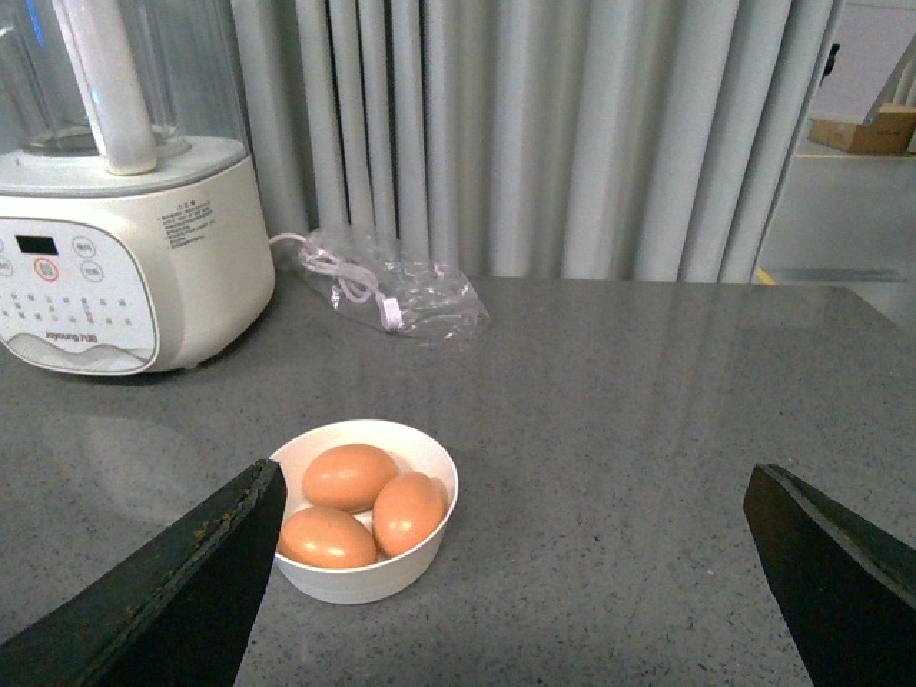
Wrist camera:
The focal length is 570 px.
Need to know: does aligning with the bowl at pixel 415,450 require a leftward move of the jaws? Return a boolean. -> true
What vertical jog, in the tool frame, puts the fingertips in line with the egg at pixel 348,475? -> down by 16.8 cm
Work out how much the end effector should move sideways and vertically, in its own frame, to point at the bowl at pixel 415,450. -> left by 3.6 cm, down by 17.0 cm
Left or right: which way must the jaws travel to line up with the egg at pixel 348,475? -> left
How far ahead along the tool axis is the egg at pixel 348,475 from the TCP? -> 18.4 cm
